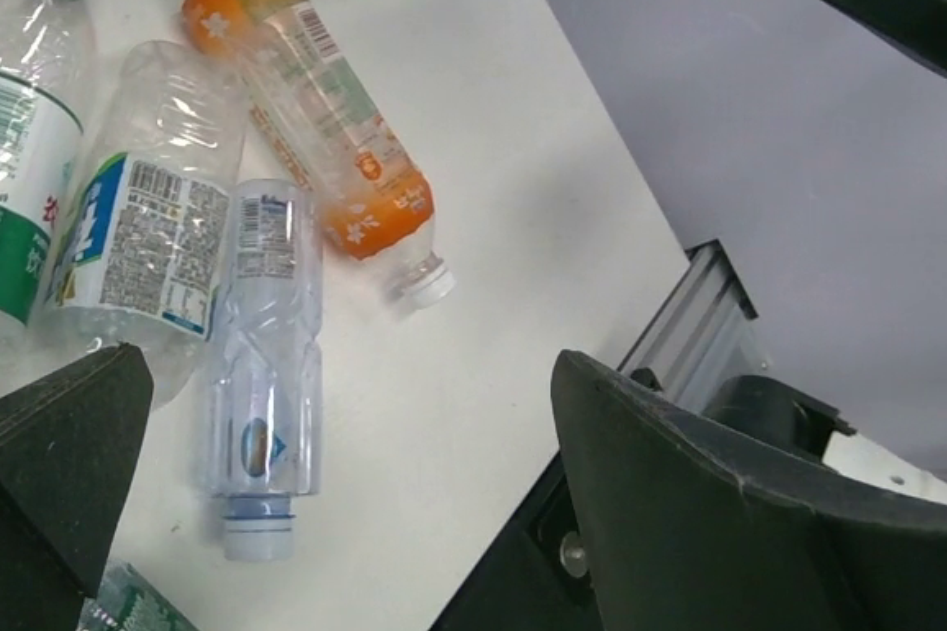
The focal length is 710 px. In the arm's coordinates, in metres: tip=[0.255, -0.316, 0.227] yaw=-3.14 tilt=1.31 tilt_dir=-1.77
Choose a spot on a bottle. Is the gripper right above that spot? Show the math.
Bottle: pixel (141, 245)
Spot straight below the gripper: (74, 453)
Gap right in the image ~ -0.002 m
Gap up in the image ~ 0.078 m
Image right, in the arm's axes = (cos(yaw), sin(yaw)) = (cos(-3.14), sin(-3.14)) = (-1.000, -0.002)
Image up, in the arm's axes = (-sin(yaw), cos(yaw)) = (0.002, -1.000)
Move = gap right * image right + gap up * image up = -0.002 * (-1.000, -0.002) + 0.078 * (0.002, -1.000) = (0.002, -0.078) m
Goal = tip + move = (0.255, -0.316) + (0.002, -0.078) = (0.257, -0.394) m
Distance to move = sqrt(0.002**2 + (-0.078)**2) = 0.078 m
Lined up (within 0.02 m)? 0.078 >= 0.02, so no
